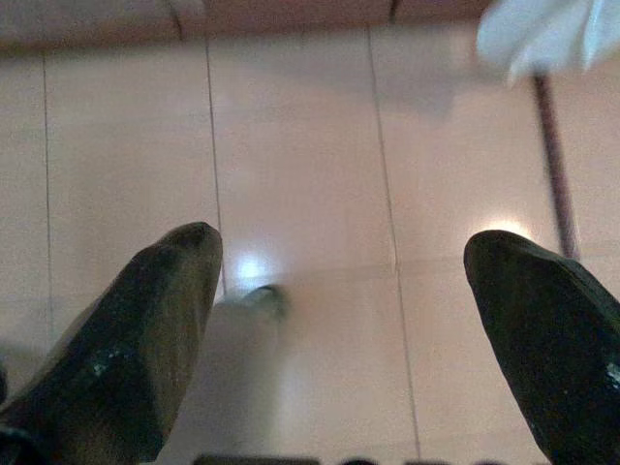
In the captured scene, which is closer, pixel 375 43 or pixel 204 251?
pixel 204 251

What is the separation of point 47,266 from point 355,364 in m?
0.53

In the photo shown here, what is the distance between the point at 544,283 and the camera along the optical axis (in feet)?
0.23

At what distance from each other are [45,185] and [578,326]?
0.78 meters

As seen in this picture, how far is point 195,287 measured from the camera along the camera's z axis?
7.8cm

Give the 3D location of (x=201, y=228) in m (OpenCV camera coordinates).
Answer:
(-0.026, 0.000, 0.095)

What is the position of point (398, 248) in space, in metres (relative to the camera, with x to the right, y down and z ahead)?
(0.154, 0.035, 0.649)

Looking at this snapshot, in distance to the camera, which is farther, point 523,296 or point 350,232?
point 350,232

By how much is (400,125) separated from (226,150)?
0.999 feet

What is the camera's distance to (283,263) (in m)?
0.64

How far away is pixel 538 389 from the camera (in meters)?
0.07

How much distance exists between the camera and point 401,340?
0.63m

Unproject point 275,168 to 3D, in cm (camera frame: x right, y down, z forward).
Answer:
(-5.4, -10.2, 66.2)

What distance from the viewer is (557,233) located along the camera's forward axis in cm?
64.4

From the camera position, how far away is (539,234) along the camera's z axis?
2.114 feet

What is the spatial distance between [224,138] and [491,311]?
633 mm

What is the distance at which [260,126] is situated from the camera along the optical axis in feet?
2.20

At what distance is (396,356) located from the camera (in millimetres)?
627

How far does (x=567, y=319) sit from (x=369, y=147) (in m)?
0.62

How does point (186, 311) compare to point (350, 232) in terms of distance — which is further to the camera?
point (350, 232)

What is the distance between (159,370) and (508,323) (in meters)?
0.07
